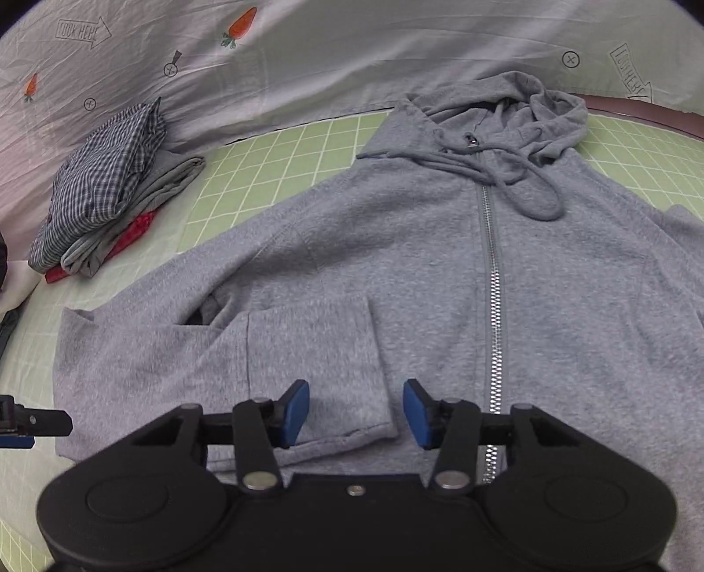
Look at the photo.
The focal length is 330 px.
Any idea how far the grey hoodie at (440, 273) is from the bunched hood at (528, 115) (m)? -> around 0.281 m
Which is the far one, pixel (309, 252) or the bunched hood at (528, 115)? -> the bunched hood at (528, 115)
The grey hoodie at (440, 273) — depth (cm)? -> around 20.3 cm
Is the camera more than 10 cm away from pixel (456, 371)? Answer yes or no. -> yes
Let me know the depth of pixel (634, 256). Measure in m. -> around 0.176 m
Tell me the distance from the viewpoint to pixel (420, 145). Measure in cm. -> around 30.2 cm
